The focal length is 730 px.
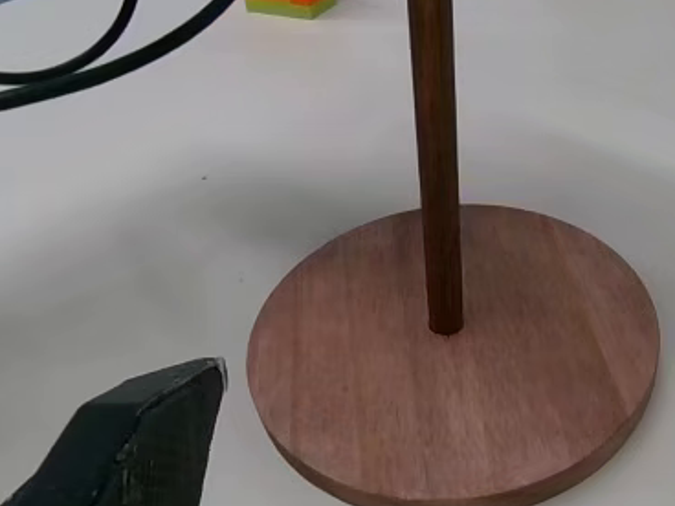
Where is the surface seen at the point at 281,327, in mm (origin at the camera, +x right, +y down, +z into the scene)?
(-19, 27, 257)

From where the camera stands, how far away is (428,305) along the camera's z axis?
0.238 m

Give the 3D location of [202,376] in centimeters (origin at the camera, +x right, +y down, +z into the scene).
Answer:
(-1.7, 1.6, 9.5)

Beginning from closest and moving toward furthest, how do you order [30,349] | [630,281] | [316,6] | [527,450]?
[527,450], [630,281], [30,349], [316,6]

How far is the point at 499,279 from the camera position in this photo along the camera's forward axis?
25.5 cm

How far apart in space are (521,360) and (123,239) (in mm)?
201

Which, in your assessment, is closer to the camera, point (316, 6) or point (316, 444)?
point (316, 444)

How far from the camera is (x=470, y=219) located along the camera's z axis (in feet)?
0.941

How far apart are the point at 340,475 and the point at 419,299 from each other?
75mm

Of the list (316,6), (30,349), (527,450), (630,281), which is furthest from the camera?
(316,6)

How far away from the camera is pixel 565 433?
0.653 feet

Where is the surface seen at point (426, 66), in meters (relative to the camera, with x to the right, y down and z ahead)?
(0.023, -0.047, 0.186)

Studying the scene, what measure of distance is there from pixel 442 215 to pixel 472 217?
0.079m

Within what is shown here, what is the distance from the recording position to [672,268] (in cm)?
26.1

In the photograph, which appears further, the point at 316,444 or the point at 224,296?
the point at 224,296

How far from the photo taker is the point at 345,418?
21.9cm

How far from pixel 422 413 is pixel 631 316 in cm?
7.8

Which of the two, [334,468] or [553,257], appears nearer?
[334,468]

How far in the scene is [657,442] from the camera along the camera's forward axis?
20.4cm

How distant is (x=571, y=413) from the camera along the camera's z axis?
20.4cm

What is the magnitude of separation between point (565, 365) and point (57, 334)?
20.0 cm

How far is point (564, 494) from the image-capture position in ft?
0.644

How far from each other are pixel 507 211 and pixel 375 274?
0.061 metres
